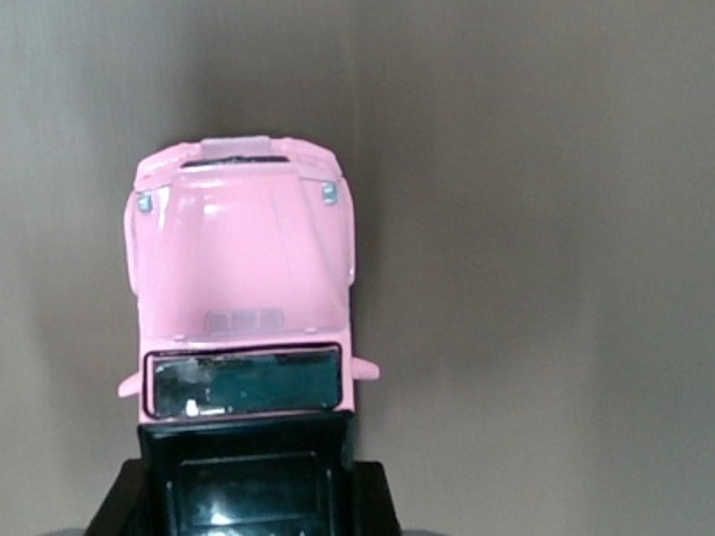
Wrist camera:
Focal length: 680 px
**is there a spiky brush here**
No

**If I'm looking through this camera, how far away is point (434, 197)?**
~6.9 in

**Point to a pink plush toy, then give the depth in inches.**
I don't see a pink plush toy.

